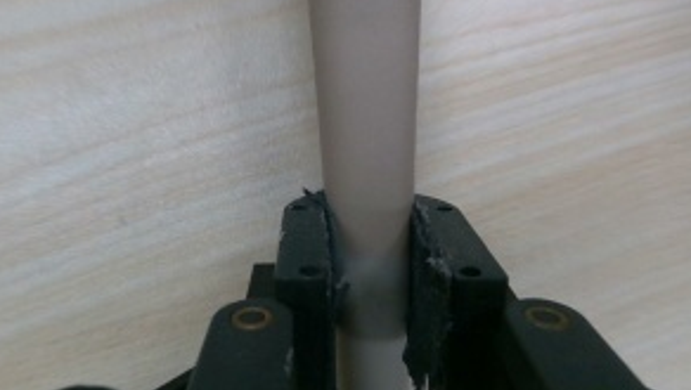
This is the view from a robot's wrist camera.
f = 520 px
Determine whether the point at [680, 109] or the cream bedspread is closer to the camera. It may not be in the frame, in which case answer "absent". absent
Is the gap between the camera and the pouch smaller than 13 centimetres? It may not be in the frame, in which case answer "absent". absent
